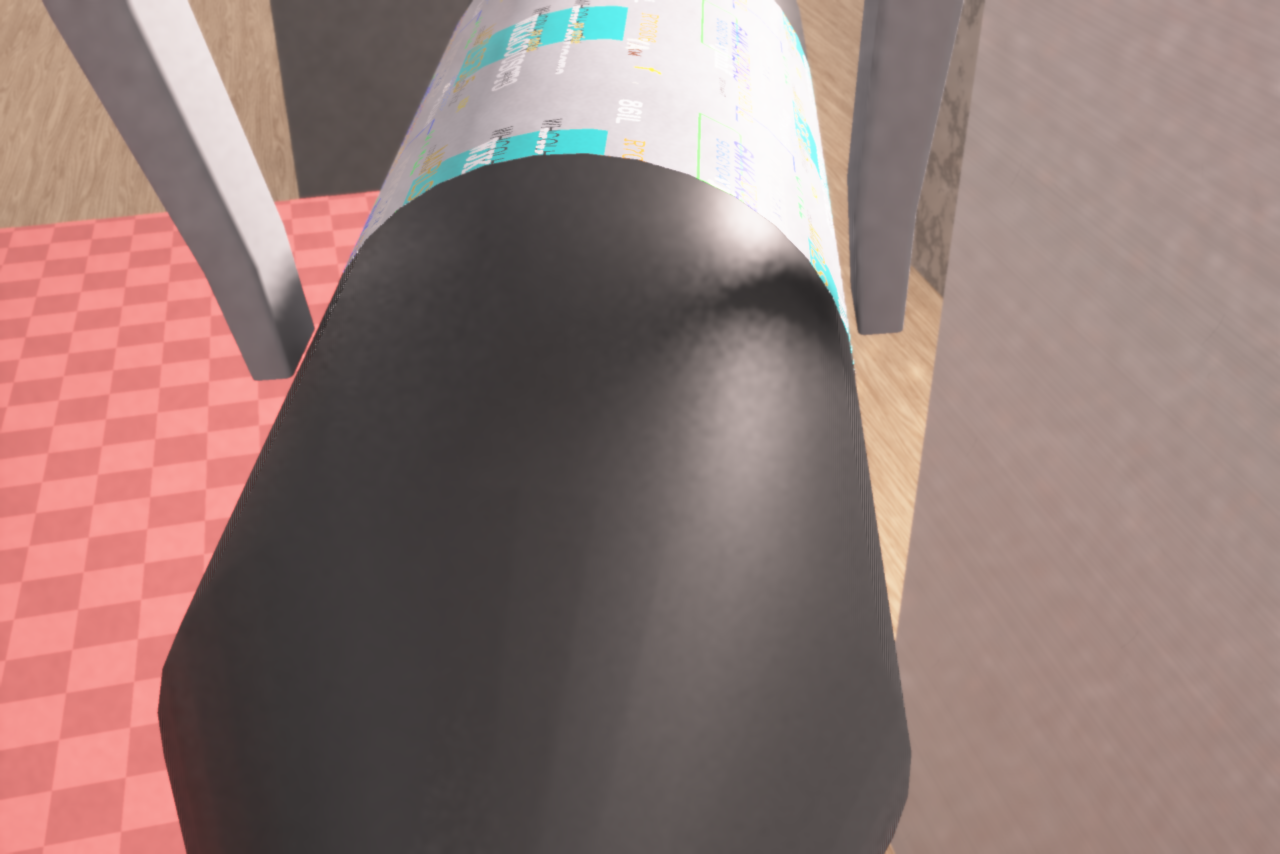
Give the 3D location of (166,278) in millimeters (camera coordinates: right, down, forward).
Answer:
(-289, -91, 814)

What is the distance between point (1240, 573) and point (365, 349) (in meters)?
0.731

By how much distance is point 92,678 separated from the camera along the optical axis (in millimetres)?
524

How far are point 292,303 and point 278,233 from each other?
1.1cm

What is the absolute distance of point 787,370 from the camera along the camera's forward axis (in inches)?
6.61

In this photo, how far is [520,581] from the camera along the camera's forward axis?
127 millimetres

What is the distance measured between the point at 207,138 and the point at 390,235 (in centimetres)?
2.9

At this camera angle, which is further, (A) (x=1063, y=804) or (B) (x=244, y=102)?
(B) (x=244, y=102)

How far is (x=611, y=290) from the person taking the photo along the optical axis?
163 mm

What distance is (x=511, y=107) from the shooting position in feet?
0.697

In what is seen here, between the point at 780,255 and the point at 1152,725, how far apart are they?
800 mm

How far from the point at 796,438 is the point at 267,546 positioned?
0.061m

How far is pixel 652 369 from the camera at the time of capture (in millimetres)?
152

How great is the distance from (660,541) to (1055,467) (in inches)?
35.01

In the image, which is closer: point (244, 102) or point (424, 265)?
point (424, 265)

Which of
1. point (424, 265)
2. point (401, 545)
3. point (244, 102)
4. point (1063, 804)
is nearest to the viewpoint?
point (401, 545)

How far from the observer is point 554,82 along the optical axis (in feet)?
0.712

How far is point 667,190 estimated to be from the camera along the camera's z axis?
7.44 inches

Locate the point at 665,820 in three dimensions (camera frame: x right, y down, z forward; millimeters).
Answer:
(2, 36, 121)

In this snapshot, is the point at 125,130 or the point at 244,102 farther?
the point at 244,102

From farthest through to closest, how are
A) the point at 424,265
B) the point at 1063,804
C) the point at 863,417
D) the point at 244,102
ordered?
the point at 244,102 → the point at 863,417 → the point at 1063,804 → the point at 424,265

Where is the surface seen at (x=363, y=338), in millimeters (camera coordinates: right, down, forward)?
(-35, -11, 166)

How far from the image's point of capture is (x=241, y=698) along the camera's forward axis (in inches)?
5.22
